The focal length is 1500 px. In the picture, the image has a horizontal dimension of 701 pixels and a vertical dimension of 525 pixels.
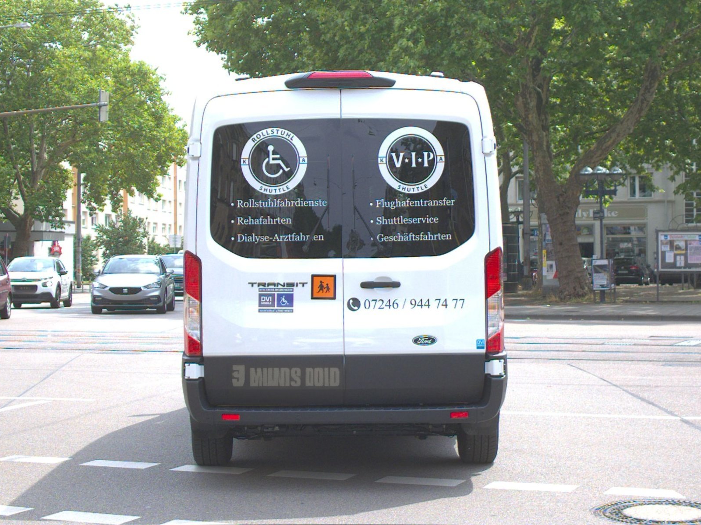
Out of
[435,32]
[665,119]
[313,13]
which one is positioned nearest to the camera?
[435,32]

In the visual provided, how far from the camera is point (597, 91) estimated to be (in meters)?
50.7

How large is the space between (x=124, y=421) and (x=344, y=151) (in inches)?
192

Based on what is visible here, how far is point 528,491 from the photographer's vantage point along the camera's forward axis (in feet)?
29.7

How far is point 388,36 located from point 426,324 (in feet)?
101

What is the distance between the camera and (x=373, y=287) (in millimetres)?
8691

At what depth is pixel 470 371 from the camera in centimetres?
857

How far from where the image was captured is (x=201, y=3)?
4376cm

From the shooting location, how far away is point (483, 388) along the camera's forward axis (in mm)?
8591

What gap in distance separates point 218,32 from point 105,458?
34.0 meters

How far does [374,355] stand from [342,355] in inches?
7.2

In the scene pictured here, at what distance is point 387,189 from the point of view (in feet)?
28.7

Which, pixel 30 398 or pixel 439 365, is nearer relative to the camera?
pixel 439 365

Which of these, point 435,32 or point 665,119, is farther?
point 665,119

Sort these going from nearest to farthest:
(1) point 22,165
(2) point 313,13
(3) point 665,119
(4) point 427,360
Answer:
(4) point 427,360, (2) point 313,13, (3) point 665,119, (1) point 22,165

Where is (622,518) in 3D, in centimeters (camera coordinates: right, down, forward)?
(146, 136, 810)

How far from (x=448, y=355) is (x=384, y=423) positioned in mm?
531

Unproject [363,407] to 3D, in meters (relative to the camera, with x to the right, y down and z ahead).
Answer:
(0.07, 0.82, 8.53)

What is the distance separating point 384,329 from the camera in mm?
8571

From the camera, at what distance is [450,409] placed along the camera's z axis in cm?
855

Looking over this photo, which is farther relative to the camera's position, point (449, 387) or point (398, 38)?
point (398, 38)

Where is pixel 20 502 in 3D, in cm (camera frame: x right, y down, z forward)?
(-192, 139, 873)

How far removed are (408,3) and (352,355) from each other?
30401 millimetres
